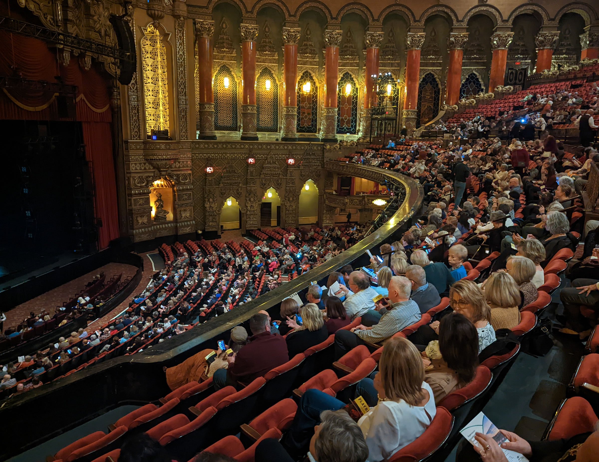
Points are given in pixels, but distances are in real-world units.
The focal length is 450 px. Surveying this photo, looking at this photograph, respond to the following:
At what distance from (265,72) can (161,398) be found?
2362 cm

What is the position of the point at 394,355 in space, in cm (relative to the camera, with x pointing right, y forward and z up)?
(51, 241, -66)

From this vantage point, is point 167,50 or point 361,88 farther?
point 361,88

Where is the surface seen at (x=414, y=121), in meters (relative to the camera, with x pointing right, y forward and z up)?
(6.45, 25.44, 6.18)

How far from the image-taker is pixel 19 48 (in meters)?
11.8

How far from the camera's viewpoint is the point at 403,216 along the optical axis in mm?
8336

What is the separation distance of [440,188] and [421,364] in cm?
1094

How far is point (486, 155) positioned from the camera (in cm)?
1309

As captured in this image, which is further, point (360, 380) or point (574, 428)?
point (360, 380)

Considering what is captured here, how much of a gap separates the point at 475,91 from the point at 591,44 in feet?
20.2

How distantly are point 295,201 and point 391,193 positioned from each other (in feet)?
37.8

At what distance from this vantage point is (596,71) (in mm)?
19328

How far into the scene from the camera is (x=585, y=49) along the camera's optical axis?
2486 centimetres

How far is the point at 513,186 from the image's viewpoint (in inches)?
352

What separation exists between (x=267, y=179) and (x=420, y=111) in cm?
1057

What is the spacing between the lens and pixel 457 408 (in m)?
2.58

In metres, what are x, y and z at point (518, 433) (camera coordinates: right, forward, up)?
(1.40, 2.90, -1.30)

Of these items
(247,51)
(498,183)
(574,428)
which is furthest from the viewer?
(247,51)

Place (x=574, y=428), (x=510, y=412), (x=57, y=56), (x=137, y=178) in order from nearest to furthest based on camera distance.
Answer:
(x=574, y=428), (x=510, y=412), (x=57, y=56), (x=137, y=178)

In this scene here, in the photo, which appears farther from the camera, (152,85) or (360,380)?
(152,85)

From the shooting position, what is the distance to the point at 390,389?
7.86 feet

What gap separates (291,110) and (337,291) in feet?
70.7

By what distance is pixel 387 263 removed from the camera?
21.1 feet
